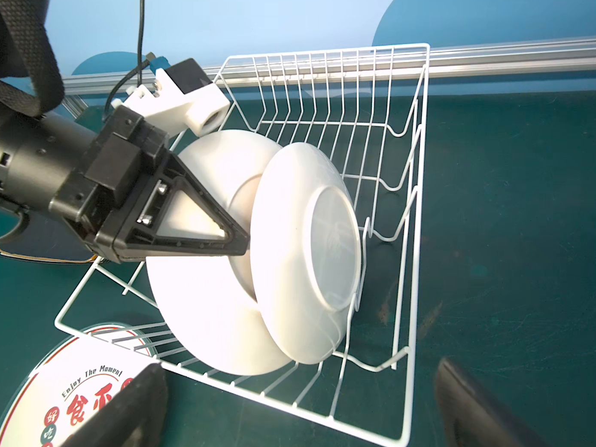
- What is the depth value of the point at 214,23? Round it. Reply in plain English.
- Roughly 20 inches from the viewpoint.
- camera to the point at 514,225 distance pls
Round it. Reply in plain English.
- About 14 inches.
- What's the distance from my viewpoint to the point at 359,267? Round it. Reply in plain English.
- About 12 inches.
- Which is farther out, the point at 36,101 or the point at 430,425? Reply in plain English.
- The point at 430,425 is further away.
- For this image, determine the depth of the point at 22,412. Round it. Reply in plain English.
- 14 inches, roughly.
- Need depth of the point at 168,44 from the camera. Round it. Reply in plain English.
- Around 23 inches.
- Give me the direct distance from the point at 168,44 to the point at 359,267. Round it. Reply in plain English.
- They're about 23 inches apart.
